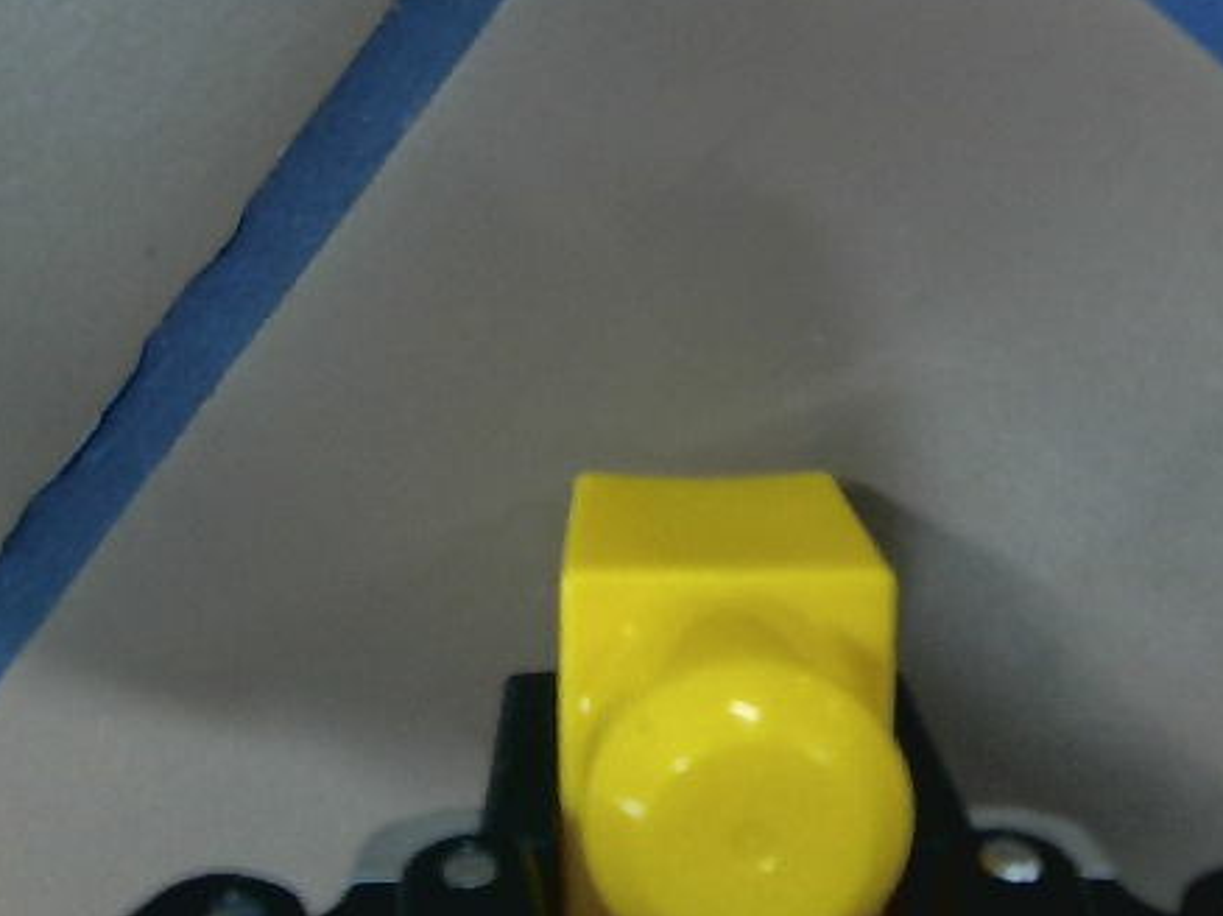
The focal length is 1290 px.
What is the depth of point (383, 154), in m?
0.151
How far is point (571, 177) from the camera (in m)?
0.153
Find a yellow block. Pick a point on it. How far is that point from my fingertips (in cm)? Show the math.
Where the fingertips would meet: at (716, 743), depth ≈ 16.0 cm
Yellow block: at (735, 797), depth ≈ 10.6 cm
Forward = object depth - fingertip depth = 10.6 - 16.0 = -5.4 cm
Right of the fingertips ≈ -0.3 cm
Down from the fingertips ≈ -1.5 cm
Straight-line distance = √(forward² + right² + down²) = √((-5.4)² + (-0.3)² + (-1.5)²) = 5.6 cm
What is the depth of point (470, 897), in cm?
10.8
